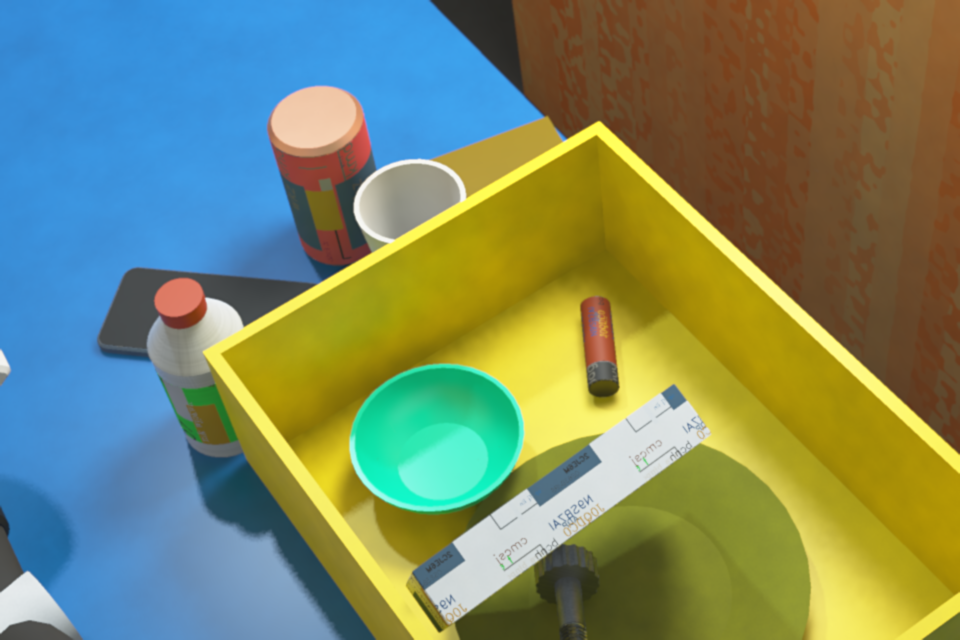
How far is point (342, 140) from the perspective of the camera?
111.6cm

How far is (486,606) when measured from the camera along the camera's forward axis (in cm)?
100.8

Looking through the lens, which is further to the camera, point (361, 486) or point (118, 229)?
point (118, 229)

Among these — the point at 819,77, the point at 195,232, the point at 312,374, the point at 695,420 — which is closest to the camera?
the point at 695,420

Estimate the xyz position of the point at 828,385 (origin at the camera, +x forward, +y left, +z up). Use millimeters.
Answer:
(992, -206, -39)

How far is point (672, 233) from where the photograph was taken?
1.072m

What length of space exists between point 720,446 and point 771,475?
3.8cm

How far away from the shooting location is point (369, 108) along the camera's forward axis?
1.303m

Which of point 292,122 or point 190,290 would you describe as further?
point 292,122

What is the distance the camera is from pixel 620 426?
3.016 ft

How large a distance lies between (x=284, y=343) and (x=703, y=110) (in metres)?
0.796

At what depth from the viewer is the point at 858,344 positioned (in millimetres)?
1682

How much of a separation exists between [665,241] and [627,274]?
85 mm

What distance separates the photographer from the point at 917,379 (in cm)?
161.0

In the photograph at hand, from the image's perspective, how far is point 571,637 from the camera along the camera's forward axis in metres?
0.958

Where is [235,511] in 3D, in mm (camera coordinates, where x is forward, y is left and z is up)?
(1090, 159, -125)

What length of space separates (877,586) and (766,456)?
4.39 inches
